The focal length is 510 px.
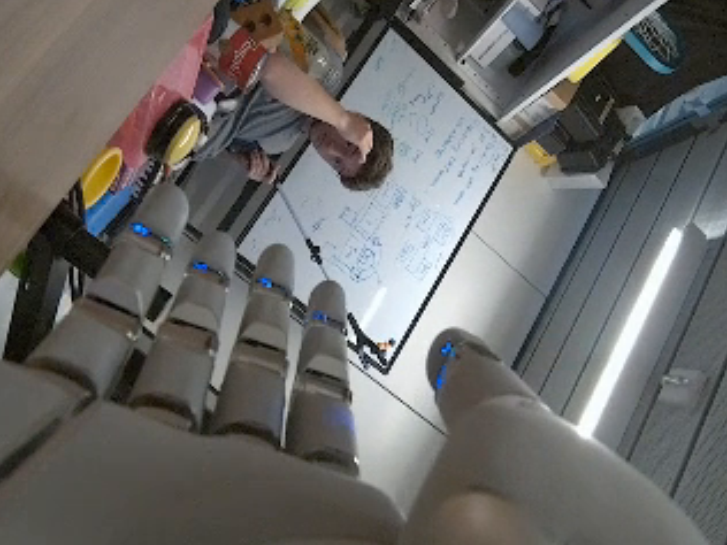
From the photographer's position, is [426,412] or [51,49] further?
[426,412]

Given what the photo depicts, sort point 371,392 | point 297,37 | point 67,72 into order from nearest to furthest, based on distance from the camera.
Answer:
1. point 67,72
2. point 297,37
3. point 371,392

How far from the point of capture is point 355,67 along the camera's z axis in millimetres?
2271

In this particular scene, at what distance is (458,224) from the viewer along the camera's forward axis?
7.724 ft

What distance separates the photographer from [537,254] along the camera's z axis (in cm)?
278.3

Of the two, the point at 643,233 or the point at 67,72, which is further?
the point at 643,233

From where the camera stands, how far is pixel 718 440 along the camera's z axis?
1537 millimetres

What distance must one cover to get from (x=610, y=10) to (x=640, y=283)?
3.344 ft

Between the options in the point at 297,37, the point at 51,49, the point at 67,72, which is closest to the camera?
the point at 51,49

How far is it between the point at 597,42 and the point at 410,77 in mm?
759

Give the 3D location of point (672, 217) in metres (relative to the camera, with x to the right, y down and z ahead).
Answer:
(1.370, -0.216, 2.334)

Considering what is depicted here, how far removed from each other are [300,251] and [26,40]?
1.803 meters

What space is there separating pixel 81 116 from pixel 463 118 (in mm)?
2201

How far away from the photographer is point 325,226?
2144 millimetres

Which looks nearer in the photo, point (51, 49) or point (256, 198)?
point (51, 49)

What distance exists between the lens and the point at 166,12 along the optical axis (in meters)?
0.436

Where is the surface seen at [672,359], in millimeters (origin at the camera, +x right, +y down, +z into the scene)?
(1126, 302, 1876)

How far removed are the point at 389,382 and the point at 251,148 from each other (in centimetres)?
124.0

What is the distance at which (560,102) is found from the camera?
236.8cm

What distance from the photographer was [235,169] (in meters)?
2.077

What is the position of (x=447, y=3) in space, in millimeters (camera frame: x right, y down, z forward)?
(371, -1103, 2402)

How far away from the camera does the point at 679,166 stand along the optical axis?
2512 millimetres

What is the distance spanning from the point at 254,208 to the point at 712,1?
177.8 centimetres
